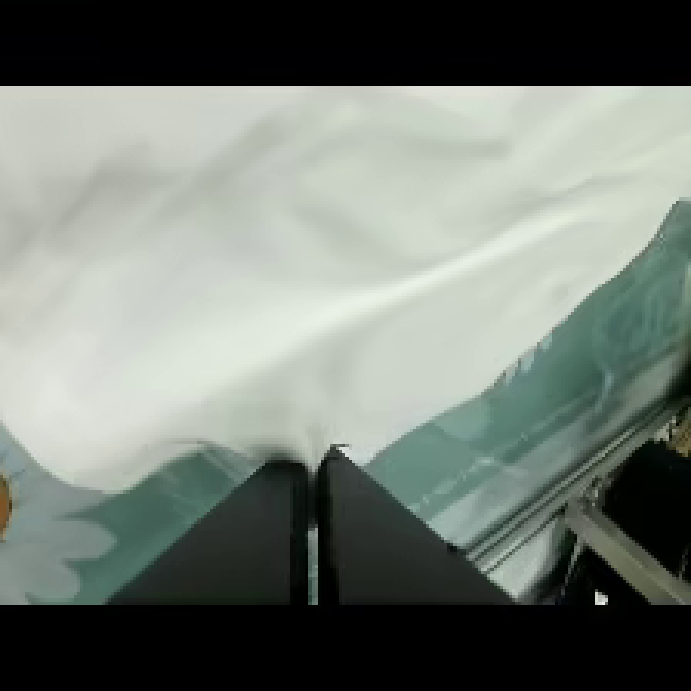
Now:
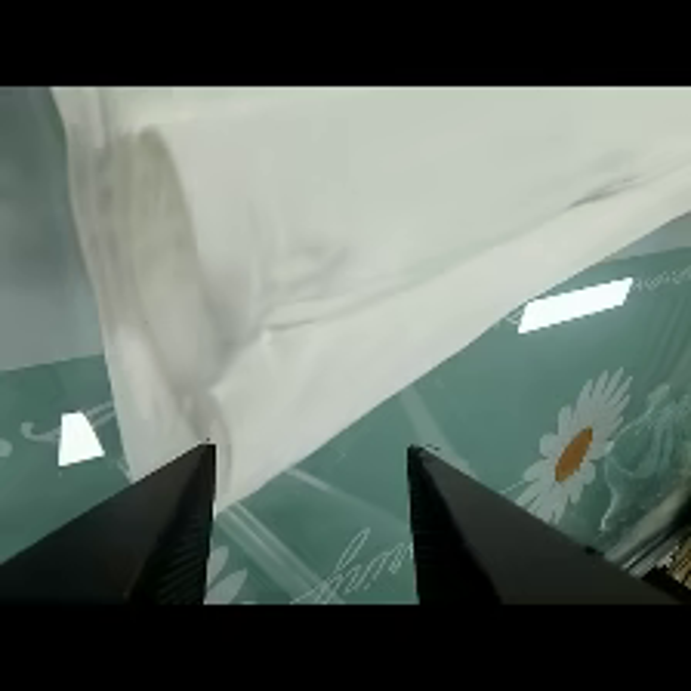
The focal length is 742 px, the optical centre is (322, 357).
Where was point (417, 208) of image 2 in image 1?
out of view
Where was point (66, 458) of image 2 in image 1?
out of view
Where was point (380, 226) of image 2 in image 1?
out of view
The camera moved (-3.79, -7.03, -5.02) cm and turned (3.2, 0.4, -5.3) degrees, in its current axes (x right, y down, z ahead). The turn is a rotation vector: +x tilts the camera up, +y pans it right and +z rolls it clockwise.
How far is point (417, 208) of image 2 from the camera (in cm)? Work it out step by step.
Same point in image 1: out of view, so can't triangulate
Estimated depth ≈ 25.2 cm
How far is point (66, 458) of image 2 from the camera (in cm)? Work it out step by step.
Same point in image 1: out of view, so can't triangulate
Estimated depth ≈ 19.7 cm
